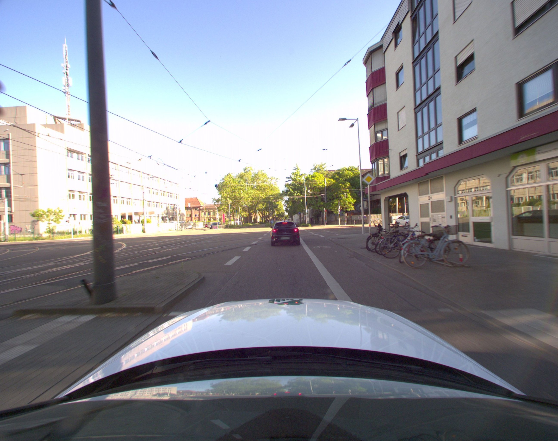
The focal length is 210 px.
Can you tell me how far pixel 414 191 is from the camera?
13.0 metres

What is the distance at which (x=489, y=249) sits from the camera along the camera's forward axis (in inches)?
298

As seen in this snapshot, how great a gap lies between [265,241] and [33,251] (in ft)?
60.0

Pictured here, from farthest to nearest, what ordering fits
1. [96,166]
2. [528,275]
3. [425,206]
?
[425,206]
[528,275]
[96,166]

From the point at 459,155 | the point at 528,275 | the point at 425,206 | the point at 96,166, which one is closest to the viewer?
the point at 96,166

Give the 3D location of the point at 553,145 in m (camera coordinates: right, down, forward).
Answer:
(7.84, -2.12, 6.05)

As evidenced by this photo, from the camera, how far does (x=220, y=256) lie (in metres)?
9.07

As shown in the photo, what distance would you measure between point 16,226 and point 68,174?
1322 cm

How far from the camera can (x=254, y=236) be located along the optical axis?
781 inches

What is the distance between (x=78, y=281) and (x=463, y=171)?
1470 cm

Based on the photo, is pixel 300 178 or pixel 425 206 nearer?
pixel 425 206

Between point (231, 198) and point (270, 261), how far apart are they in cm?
5380

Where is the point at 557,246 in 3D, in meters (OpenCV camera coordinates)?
(8.22, 0.80, 6.25)

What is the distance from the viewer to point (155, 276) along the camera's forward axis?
17.9ft

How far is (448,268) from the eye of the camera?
5.41 m

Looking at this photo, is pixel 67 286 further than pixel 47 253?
No

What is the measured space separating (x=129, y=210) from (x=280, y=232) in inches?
2747

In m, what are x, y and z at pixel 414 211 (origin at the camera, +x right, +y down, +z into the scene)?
(8.21, -0.48, 13.02)

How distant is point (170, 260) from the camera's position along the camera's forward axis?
8.79 m

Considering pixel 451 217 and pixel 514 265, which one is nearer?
pixel 514 265

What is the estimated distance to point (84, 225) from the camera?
41.7 m

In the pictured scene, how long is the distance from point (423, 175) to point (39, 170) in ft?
205

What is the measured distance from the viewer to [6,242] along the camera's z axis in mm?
32672
